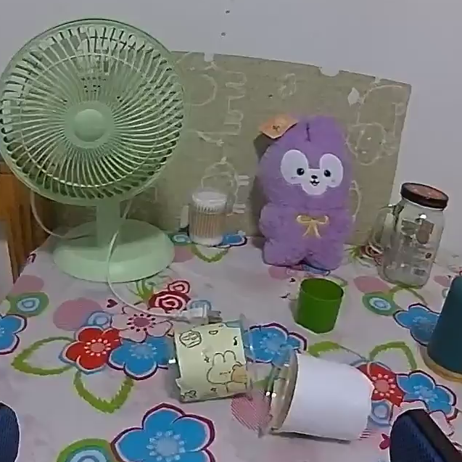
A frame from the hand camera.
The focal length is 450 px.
Give the depth of the green cup relative to the camera. Answer in centimeters. Reply in plain English. Answer: That's 49cm.
Do you know how wide the purple plush bunny is? Answer in centimeters. Reply in plain English. Answer: Around 12cm across.
From the camera, how far is the purple plush bunny? Answer in centimeters. Reply in plain English. Answer: The camera is 60cm from the purple plush bunny.
